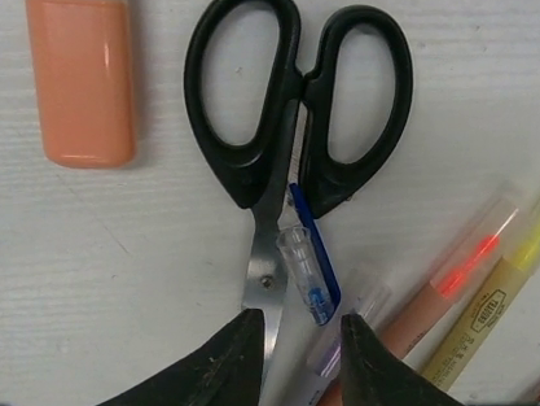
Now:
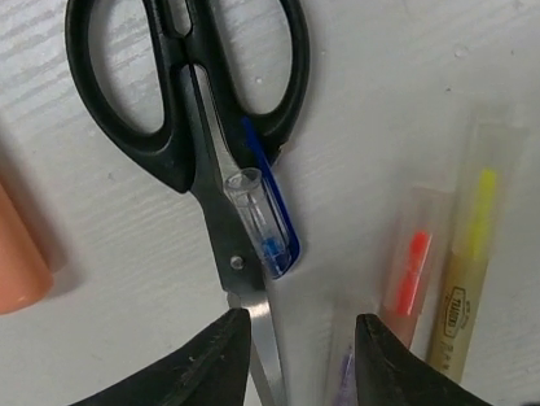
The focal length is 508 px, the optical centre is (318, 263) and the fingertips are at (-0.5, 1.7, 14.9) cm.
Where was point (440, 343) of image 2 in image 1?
[463, 334]
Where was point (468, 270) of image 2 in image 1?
[512, 278]
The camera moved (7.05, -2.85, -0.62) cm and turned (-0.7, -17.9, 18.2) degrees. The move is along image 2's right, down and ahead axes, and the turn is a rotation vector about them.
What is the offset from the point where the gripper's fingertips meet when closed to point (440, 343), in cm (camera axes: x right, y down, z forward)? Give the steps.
Same point in image 1: (463, 334)
Lens distortion: small
With the camera's turn undone = (463, 334) rotated by (0.7, 17.9, -18.2) degrees = (673, 254)
Disparity in x = 673 - 440 = 233 px
Pixels from centre = 673 - 318 = 355 px
Depth = (focal length · move right - pixels from centre · move ahead) / disparity = (508 · 7.05 - 355 · (-0.62)) / 233 = (3581.4 - (-220.1)) / 233 = 3801.5 / 233 = 16.3 cm
Right of the camera = (x - centre x) · depth / focal length = (440 - 318) · 16.3 / 508 = 3.9 cm
Down from the camera = (y - centre y) · depth / focal length = (343 - 263) · 16.3 / 508 = 2.6 cm
From the fingertips = (right, down, depth) - fingertips = (3.9, 2.6, 16.3) - (-0.5, 1.7, 14.9) = (4.4, 0.9, 1.4) cm
Between the fingers? maybe
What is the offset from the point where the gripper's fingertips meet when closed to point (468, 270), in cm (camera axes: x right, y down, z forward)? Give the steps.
Same point in image 1: (512, 278)
Lens distortion: small
With the camera's turn undone = (512, 278) rotated by (0.7, 17.9, -18.2) degrees = (716, 172)
Disparity in x = 716 - 468 = 248 px
Pixels from centre = 716 - 318 = 398 px
Depth = (focal length · move right - pixels from centre · move ahead) / disparity = (508 · 7.05 - 398 · (-0.62)) / 248 = (3581.4 - (-246.76)) / 248 = 3828.16 / 248 = 15.4 cm
Right of the camera = (x - centre x) · depth / focal length = (468 - 318) · 15.4 / 508 = 4.5 cm
Down from the camera = (y - centre y) · depth / focal length = (270 - 263) · 15.4 / 508 = 0.2 cm
From the fingertips = (right, down, depth) - fingertips = (4.5, 0.2, 15.4) - (-0.5, 1.7, 14.9) = (5.0, -1.5, 0.5) cm
Between the fingers? no
